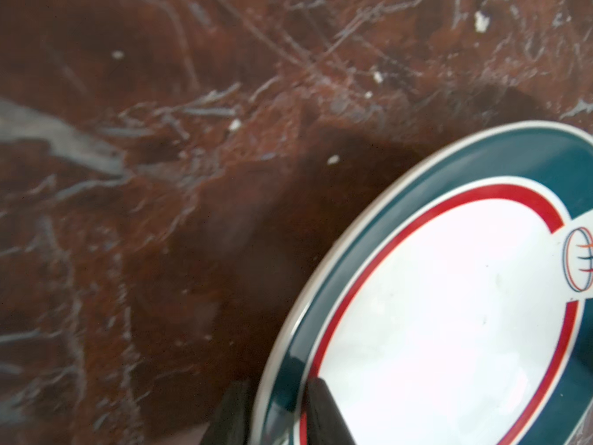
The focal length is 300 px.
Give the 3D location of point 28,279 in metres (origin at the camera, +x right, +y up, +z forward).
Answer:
(-0.063, -0.012, 0.064)

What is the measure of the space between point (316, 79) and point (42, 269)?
0.268 feet

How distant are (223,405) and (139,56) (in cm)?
8.4

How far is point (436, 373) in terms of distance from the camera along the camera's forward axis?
123 millimetres

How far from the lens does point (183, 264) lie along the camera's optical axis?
0.257ft

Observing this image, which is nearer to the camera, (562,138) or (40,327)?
(40,327)

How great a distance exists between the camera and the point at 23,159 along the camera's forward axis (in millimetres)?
59

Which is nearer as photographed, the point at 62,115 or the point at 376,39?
the point at 62,115

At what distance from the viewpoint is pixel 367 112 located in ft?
0.297

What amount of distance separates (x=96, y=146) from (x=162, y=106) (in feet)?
0.056

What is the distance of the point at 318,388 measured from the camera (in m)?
0.087

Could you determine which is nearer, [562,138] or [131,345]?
[131,345]

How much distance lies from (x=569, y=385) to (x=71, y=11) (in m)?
0.234

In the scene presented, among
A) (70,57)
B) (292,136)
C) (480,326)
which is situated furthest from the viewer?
(480,326)

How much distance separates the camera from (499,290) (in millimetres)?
126

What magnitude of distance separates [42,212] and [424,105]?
0.360 feet

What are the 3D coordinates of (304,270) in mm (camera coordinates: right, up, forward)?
(2, -14, 94)

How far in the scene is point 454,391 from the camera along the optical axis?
0.429ft

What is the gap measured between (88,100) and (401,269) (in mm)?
96

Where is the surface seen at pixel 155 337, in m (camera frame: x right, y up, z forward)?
(-0.040, -0.030, 0.080)

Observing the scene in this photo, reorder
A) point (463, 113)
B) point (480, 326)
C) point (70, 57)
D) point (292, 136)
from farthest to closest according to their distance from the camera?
point (480, 326) → point (463, 113) → point (292, 136) → point (70, 57)

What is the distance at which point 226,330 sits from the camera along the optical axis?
8.8cm

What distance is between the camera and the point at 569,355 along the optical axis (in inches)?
5.98
